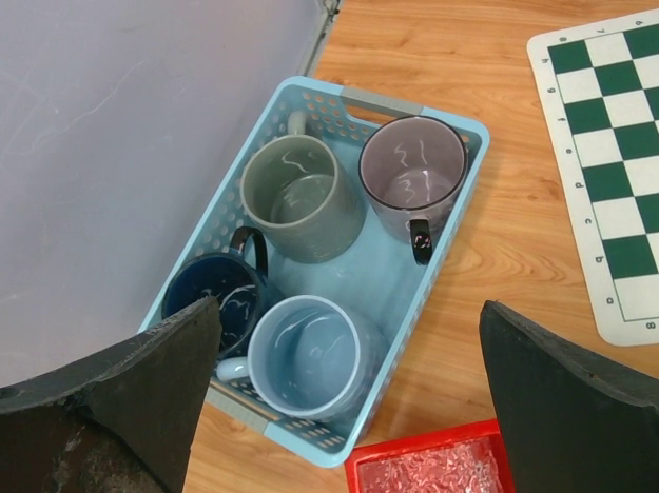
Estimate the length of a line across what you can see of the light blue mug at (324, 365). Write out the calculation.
True size ≈ 9.9 cm
Endpoints: (255, 327), (368, 389)
Size in the image = √((368 − 255)² + (389 − 327)²) = 129 px
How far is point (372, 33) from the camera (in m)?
0.545
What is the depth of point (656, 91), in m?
0.437
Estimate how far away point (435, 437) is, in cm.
30.6
